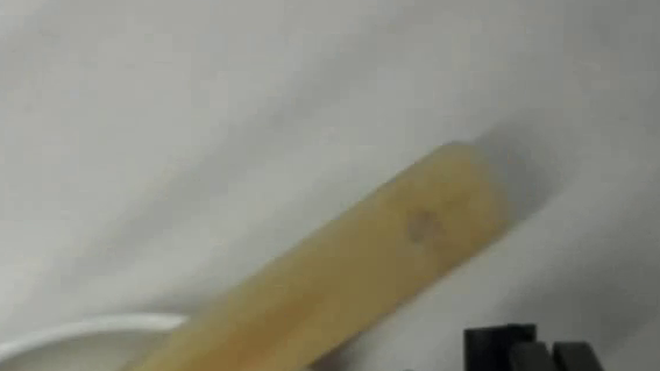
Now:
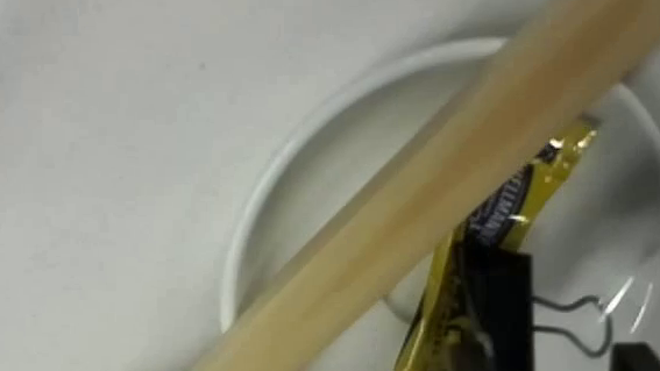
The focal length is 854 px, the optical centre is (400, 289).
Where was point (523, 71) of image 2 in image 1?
[193, 351]
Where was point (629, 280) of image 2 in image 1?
out of view
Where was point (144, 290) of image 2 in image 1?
out of view
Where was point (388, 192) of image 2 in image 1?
out of view
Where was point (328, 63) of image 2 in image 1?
[18, 311]
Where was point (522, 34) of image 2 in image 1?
[201, 315]
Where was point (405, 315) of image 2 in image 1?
out of view
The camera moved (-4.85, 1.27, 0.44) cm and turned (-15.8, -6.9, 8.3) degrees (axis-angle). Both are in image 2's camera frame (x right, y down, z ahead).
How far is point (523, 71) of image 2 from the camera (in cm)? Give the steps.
In image 1: (193, 351)
Lens distortion: small
Without the rotation = (193, 351) rotated by (15.8, 6.9, -8.3) degrees = (291, 137)
Disparity in x = 291 - 523 = -232 px
Pixels from centre = 291 - 400 = -109 px
Depth = (focal length * move right - pixels from centre * move ahead) / disparity = (854 * (-4.85) - (-109) * 0.44) / (-232) = (-4141.9 - (-47.96)) / (-232) = -4093.94 / (-232) = 17.6 cm
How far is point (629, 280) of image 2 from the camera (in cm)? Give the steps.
In image 1: out of view, so can't triangulate
Estimated depth ~ 23.5 cm
